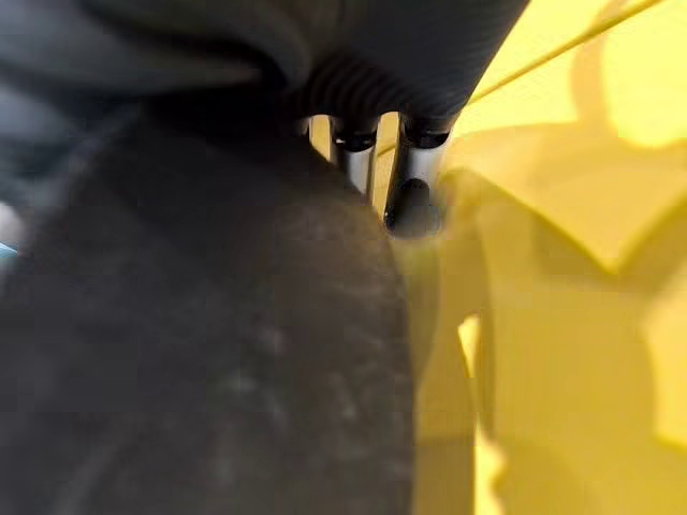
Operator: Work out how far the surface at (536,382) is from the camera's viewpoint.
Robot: 12.2 cm
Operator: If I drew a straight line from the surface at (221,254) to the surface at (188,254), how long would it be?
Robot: 0.5 cm
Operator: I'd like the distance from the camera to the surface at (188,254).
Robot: 5.0 cm
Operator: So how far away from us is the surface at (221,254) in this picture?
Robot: 5.2 cm
